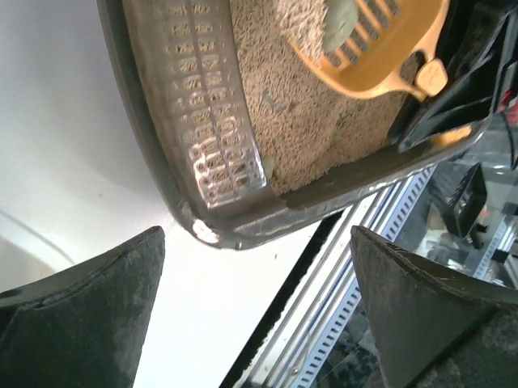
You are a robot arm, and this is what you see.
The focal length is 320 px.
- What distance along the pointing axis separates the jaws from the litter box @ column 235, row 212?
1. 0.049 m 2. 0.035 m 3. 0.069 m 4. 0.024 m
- 1. 0.049 m
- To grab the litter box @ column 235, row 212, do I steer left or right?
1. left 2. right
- 1. left
